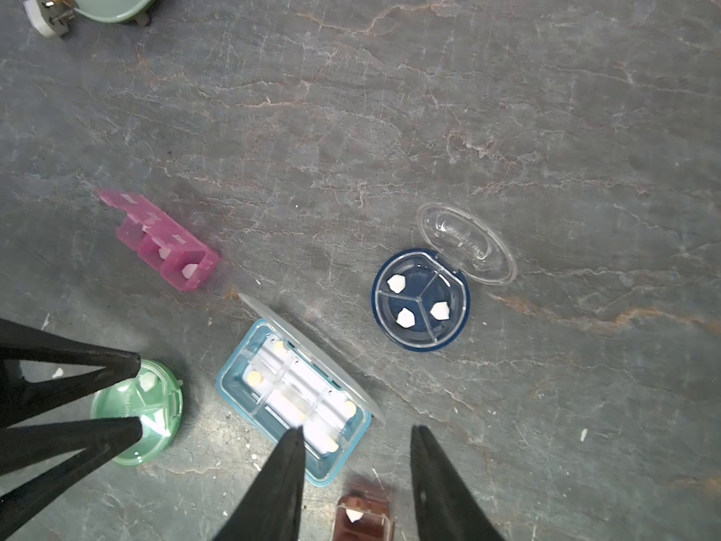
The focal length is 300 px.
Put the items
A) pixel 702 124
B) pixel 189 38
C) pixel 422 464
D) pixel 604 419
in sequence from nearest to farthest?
pixel 422 464
pixel 604 419
pixel 702 124
pixel 189 38

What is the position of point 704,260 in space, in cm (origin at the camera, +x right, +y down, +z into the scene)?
(26.2, -0.7, 23.4)

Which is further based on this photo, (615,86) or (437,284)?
(615,86)

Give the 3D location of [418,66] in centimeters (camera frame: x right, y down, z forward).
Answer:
(5.4, -17.8, 28.3)

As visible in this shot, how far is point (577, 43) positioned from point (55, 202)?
0.52m

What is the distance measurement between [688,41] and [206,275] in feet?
1.50

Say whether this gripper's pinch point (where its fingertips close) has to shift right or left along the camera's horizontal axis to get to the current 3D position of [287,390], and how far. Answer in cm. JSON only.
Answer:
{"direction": "left", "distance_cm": 5.8}

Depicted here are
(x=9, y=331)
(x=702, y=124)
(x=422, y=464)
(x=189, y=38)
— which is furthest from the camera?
(x=189, y=38)

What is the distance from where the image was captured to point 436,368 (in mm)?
240

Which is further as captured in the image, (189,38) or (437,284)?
(189,38)

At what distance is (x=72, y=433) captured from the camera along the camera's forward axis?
0.14m

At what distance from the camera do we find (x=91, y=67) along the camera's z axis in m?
0.32

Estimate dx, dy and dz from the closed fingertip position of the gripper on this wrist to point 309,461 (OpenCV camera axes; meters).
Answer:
(-0.038, 0.083, 0.131)

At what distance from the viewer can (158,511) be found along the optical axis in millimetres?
243

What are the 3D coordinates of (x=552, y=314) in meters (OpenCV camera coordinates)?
(0.149, 0.032, 0.238)

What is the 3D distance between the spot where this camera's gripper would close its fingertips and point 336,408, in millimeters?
151

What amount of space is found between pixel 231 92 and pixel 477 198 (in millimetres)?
255

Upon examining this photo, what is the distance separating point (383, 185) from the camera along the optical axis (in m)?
0.27

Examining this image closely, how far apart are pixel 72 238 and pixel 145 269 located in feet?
0.29

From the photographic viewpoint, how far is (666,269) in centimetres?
23.5

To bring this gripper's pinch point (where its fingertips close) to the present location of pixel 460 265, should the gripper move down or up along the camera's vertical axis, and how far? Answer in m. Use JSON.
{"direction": "up", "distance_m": 0.054}

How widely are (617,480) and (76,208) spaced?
50.9cm

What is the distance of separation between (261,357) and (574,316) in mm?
250

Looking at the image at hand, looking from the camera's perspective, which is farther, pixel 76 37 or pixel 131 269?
pixel 76 37

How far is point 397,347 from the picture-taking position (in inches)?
9.66

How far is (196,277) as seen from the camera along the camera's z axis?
9.98 inches

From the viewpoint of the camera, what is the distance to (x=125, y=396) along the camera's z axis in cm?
24.8
